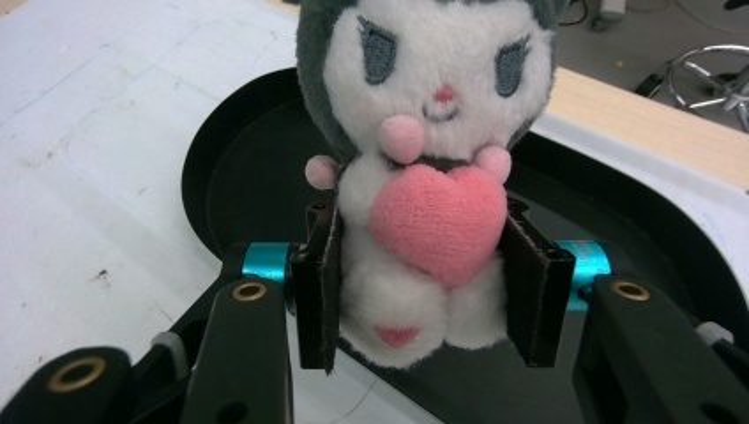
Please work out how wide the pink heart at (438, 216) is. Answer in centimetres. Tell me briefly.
2.8 centimetres
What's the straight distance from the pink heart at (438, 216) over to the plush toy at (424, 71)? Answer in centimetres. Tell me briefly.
Approximately 2.9 centimetres.
